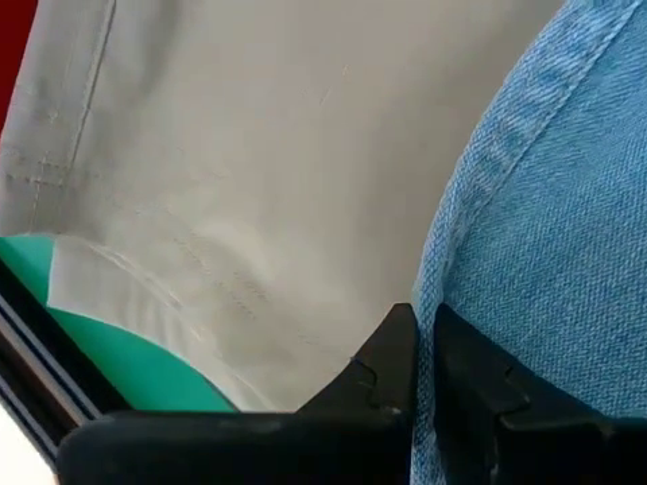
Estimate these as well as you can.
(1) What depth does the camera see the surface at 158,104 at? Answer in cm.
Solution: The surface at 158,104 appears at a camera distance of 16.6cm.
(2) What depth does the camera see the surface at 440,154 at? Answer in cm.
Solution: The surface at 440,154 appears at a camera distance of 11.7cm.
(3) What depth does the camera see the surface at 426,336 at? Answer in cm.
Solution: The surface at 426,336 appears at a camera distance of 8.8cm.
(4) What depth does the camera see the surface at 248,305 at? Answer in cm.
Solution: The surface at 248,305 appears at a camera distance of 15.6cm.
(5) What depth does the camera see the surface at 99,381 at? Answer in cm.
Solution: The surface at 99,381 appears at a camera distance of 31.1cm.
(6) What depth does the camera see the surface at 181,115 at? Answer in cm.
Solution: The surface at 181,115 appears at a camera distance of 16.4cm.
